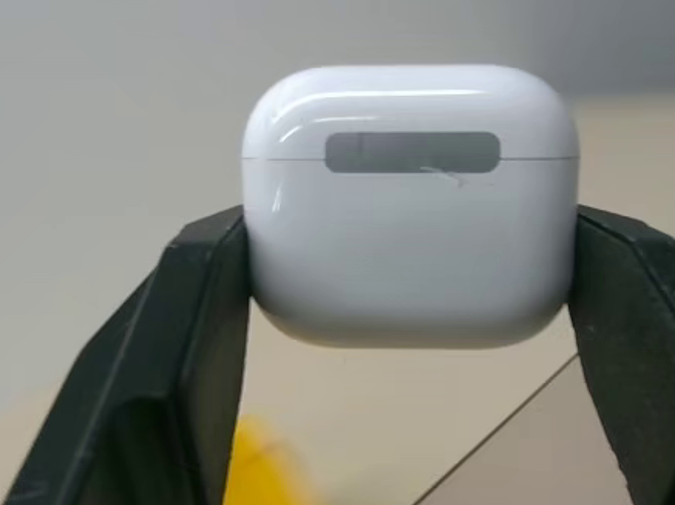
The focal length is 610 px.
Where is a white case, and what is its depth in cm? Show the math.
Position in the image: (410, 190)
Edges: (244, 206), (575, 206)
Apparent size = 575 - 244 = 331 px
Real size ~ 4.7 cm
Depth = focal length * real size / apparent size = 610 * 4.7 / 331 = 8.7 cm
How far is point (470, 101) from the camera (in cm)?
8.3
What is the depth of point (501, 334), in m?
0.09
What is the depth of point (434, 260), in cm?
8.4
